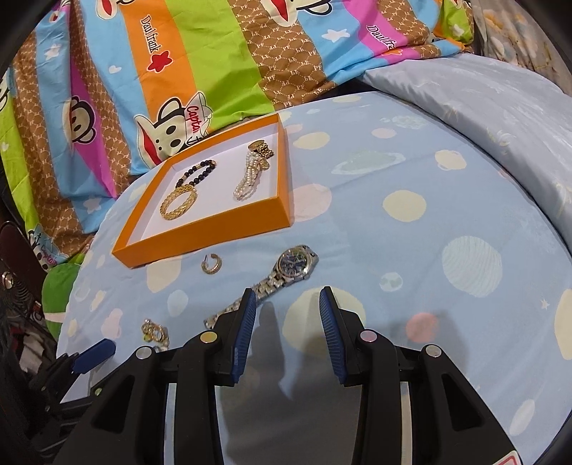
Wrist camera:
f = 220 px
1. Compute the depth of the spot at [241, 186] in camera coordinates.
0.231 m.
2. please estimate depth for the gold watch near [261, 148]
0.261 m.
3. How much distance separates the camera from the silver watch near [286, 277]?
0.146 m.
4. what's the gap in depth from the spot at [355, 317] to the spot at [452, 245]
0.030 m.
